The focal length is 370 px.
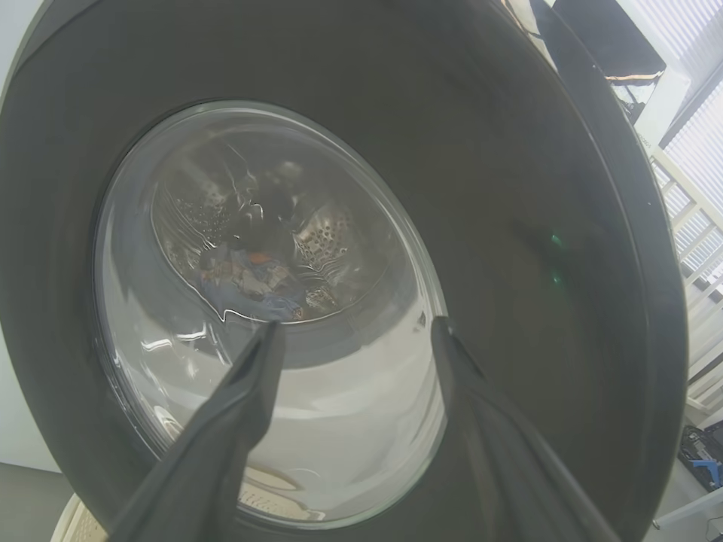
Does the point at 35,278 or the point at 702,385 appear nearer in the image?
the point at 35,278

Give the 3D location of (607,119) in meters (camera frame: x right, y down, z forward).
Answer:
(0.089, -0.055, 0.130)

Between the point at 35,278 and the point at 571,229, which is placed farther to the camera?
the point at 35,278

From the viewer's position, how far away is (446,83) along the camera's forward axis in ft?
0.490

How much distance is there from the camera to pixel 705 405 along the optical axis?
2.236 m

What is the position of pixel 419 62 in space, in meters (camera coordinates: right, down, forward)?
(0.024, -0.085, 0.151)

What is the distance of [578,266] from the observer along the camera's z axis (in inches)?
5.68

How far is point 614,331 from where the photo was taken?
0.142 metres

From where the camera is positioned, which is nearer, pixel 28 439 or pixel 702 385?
pixel 28 439

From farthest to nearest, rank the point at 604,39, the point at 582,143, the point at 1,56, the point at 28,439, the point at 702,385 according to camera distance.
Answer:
1. the point at 702,385
2. the point at 28,439
3. the point at 604,39
4. the point at 1,56
5. the point at 582,143

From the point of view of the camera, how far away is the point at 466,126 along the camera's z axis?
0.151 meters

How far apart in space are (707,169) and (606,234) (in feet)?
6.904

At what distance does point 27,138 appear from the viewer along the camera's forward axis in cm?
25.1

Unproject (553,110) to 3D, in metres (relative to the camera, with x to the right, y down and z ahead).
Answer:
(0.072, -0.060, 0.135)

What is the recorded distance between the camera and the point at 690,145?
4.963ft

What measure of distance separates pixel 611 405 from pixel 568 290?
0.053 m

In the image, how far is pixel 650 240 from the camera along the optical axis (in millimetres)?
132

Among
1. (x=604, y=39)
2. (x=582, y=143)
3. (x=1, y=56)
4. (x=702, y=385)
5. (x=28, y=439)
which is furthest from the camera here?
(x=702, y=385)

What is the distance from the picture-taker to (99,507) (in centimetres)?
31.1

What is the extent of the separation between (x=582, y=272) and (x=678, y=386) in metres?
0.059

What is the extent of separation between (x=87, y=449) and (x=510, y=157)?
0.399m

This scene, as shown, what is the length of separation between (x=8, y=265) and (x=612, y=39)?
1.868 feet

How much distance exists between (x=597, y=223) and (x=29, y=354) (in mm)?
435
